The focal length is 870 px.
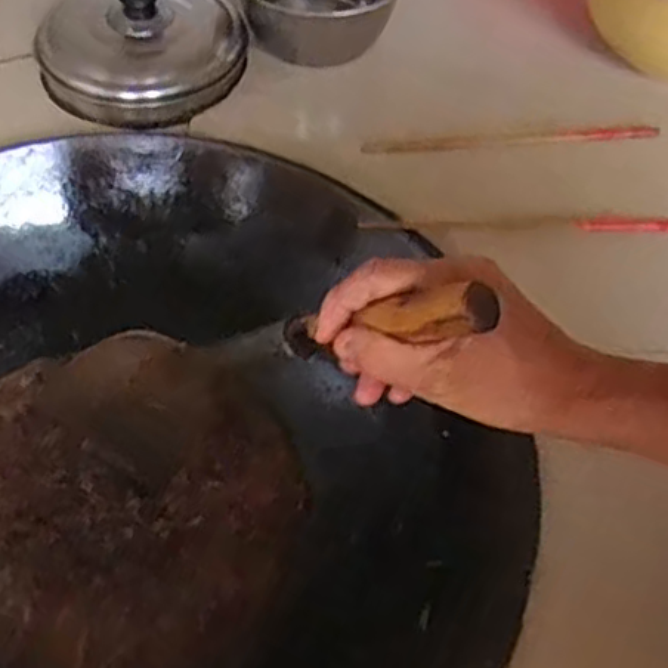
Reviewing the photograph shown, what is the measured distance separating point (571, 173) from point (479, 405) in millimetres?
363

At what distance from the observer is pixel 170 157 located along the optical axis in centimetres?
65.7

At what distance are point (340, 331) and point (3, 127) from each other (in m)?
0.443

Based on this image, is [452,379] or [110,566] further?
[110,566]

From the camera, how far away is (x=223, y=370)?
0.567 meters

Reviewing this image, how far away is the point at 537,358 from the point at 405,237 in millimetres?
258

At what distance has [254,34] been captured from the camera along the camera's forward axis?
2.446 feet

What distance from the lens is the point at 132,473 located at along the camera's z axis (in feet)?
2.002

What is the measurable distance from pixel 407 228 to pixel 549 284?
0.130 meters

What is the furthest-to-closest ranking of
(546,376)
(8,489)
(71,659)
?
(8,489), (71,659), (546,376)

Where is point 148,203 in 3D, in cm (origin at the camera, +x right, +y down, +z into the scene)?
(-14.7, -10.4, 66.7)

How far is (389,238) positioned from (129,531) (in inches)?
10.65

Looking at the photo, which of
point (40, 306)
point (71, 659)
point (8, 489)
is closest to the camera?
point (71, 659)

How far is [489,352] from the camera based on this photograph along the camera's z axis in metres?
0.378

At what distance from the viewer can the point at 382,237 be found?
24.22 inches

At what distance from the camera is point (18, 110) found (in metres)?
0.703

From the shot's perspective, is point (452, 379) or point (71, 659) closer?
point (452, 379)

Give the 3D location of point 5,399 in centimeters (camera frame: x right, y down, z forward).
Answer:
(-24.5, 4.8, 63.2)

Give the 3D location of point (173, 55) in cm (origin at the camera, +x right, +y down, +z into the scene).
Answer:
(-13.9, -24.1, 72.3)

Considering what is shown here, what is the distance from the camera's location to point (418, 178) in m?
0.688

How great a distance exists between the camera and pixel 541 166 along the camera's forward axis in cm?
68.9
